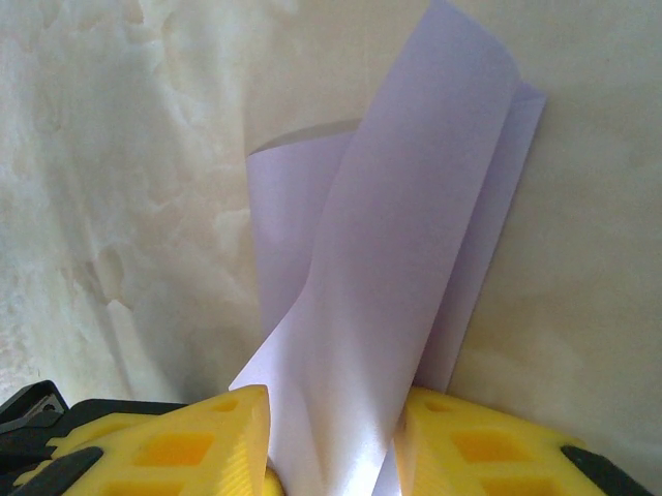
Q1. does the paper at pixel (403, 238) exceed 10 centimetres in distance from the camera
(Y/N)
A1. N

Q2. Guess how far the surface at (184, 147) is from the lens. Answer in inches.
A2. 5 inches

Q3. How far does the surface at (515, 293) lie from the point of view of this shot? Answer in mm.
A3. 74 millimetres

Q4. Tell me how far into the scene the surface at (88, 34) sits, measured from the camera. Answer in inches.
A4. 6 inches

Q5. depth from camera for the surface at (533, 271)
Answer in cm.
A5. 7 centimetres

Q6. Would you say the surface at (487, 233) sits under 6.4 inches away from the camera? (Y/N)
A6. Y

